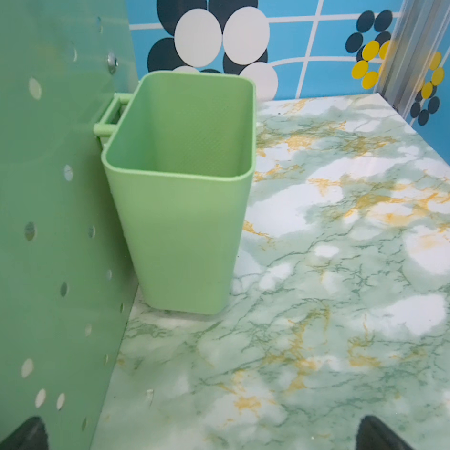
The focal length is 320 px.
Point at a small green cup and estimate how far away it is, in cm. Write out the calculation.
Pixel: (178, 194)
Edges: (108, 184), (247, 198)
Size in pixels = sqrt((247 - 108)**2 + (198 - 184)**2) = 140 px
Physical size ~ 5.7 cm
Depth = focal length * physical size / size in pixels = 320 * 5.7 / 140 = 13.0 cm
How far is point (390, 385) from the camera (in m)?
0.180
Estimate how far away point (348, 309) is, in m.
0.212
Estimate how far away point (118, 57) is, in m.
0.166
